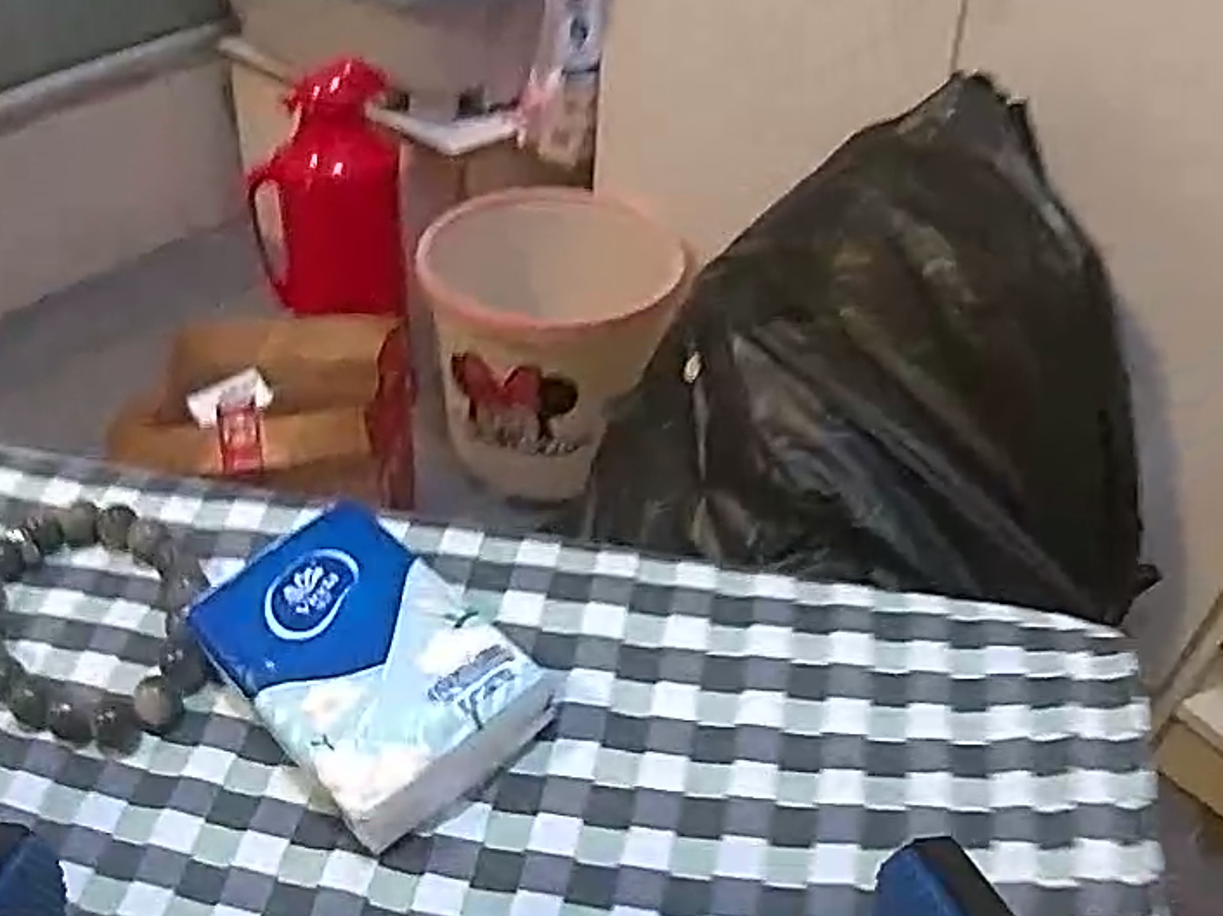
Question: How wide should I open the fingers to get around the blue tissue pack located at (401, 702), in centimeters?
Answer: 5.2

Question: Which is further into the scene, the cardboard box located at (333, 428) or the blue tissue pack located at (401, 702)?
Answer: cardboard box

